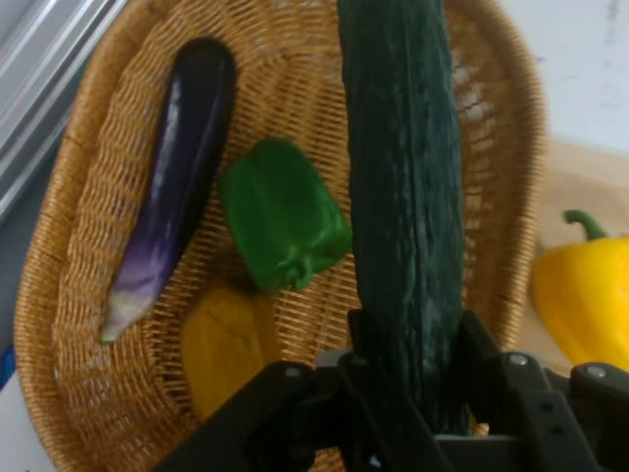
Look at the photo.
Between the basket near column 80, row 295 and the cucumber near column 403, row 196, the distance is 0.27 m.
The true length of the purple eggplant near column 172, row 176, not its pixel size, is 0.18 m.
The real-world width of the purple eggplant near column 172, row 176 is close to 0.04 m.
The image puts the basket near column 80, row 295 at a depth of 0.36 m.
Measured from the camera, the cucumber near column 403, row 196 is 0.15 m away.
